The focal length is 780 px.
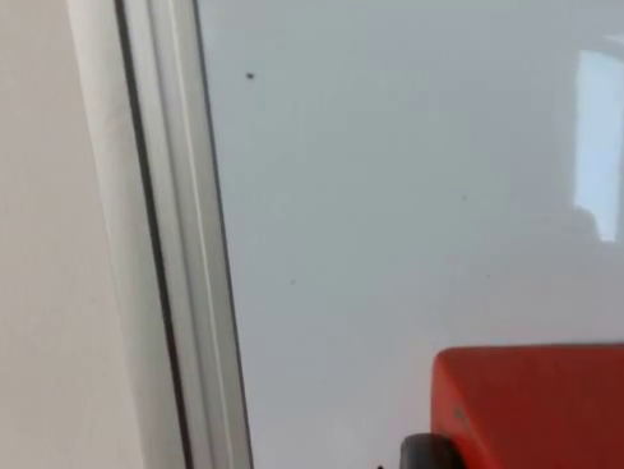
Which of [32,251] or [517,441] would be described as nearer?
[517,441]

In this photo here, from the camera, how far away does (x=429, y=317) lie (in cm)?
14.3

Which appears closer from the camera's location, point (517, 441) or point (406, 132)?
point (517, 441)

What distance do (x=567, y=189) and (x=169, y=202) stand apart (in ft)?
0.231

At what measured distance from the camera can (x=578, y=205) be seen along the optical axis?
0.464 ft

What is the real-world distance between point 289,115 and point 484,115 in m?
0.034

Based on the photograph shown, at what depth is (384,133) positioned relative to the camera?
0.134 metres

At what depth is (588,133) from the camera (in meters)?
0.139

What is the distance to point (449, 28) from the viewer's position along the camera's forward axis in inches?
5.21

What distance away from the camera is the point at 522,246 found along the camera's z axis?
142mm

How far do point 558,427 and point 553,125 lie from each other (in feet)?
0.181

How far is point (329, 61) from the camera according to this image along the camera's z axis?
13.1 cm

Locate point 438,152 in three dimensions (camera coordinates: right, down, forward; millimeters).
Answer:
(22, -14, 136)

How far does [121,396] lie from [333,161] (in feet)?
0.186

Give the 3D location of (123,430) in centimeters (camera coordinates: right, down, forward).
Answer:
(-3.4, 3.6, 14.2)

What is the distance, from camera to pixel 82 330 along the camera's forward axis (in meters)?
0.137

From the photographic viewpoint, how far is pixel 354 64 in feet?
0.431

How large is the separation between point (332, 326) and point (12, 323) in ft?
0.180

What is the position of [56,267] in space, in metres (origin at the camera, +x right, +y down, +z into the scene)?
(-0.043, 0.006, 0.134)

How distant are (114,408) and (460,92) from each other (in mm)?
83

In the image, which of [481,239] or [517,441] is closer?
[517,441]
